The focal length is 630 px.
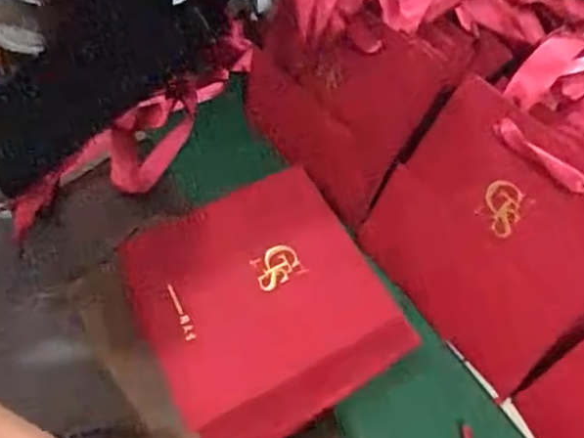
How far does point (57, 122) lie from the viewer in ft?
3.678

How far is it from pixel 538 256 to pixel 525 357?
0.060 m

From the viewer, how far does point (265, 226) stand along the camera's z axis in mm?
431

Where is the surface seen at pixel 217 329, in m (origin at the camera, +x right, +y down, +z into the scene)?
(-0.046, 0.068, 0.398)

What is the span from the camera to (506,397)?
0.371 meters

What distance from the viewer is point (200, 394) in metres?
0.375

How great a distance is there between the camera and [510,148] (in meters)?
0.358

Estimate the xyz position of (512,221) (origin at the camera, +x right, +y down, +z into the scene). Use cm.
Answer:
(12.9, 0.2, 36.3)

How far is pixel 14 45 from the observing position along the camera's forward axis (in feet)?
3.410

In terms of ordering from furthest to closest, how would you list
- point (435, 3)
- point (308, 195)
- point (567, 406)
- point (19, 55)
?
1. point (19, 55)
2. point (308, 195)
3. point (435, 3)
4. point (567, 406)

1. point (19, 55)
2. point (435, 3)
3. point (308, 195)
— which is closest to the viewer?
point (435, 3)

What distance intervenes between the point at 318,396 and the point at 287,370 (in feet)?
0.079

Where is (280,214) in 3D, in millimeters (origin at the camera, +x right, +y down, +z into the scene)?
(-8, -3, 434)

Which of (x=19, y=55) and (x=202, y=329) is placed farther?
(x=19, y=55)

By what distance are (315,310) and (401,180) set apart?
3.94 inches

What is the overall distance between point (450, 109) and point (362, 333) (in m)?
0.150

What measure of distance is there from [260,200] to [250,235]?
28mm

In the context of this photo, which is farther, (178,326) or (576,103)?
(178,326)

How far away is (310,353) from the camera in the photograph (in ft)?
1.240

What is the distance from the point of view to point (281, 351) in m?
0.384

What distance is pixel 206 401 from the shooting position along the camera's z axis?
0.372 meters

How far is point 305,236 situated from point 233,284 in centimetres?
5.6
